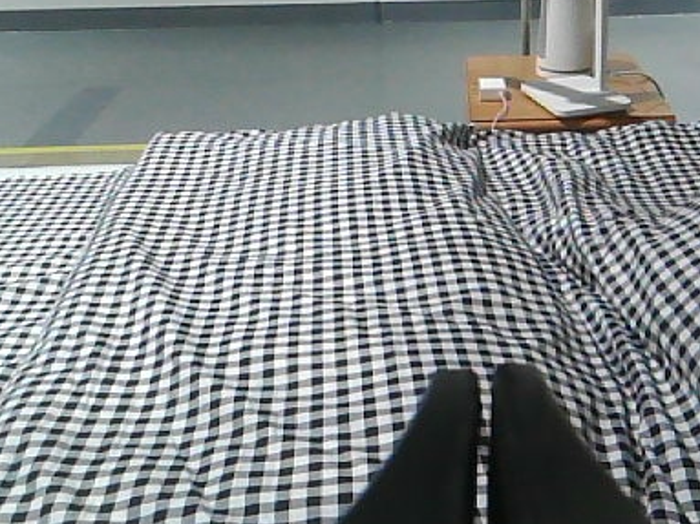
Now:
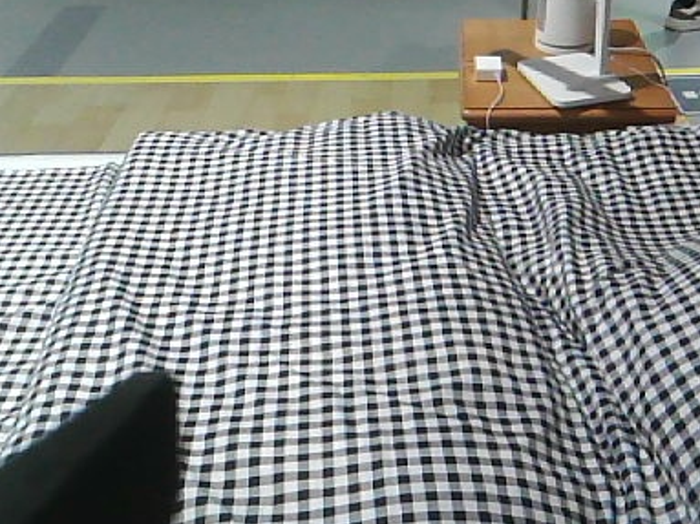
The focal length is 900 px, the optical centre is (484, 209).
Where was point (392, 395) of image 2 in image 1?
[403, 308]
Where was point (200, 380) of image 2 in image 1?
[214, 306]
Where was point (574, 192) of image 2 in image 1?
[578, 169]
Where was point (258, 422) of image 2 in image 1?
[272, 331]
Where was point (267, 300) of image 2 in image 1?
[280, 246]
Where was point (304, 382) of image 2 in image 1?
[316, 302]
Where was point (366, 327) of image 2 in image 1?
[377, 262]
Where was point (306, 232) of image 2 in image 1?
[317, 195]
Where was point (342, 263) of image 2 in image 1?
[353, 217]
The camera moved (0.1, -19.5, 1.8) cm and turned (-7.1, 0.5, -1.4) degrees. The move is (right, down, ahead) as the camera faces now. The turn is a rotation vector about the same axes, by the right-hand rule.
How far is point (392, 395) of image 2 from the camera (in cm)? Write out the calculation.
Match in image 1: (403, 308)
Lens distortion: small
Without the rotation = (403, 308) rotated by (7.1, -0.5, 1.4) degrees = (395, 194)
Parallax in y = 194 - 395 = -201 px
Pixels from centre = 194 - 209 = -15 px
Depth = (focal length * move down - pixels from centre * move ahead) / parallax = (900 * (-19.5) - (-15) * 1.8) / (-201) = (-17550 - (-27)) / (-201) = -17523 / (-201) = 87.2 cm
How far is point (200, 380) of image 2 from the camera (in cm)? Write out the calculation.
Match in image 1: (214, 306)
Lens distortion: small
Without the rotation = (214, 306) rotated by (7.1, -0.5, 1.4) degrees = (206, 188)
Parallax in y = 188 - 380 = -192 px
Pixels from centre = 188 - 209 = -21 px
Depth = (focal length * move down - pixels from centre * move ahead) / parallax = (900 * (-19.5) - (-21) * 1.8) / (-192) = (-17550 - (-37.8)) / (-192) = -17512.2 / (-192) = 91.2 cm
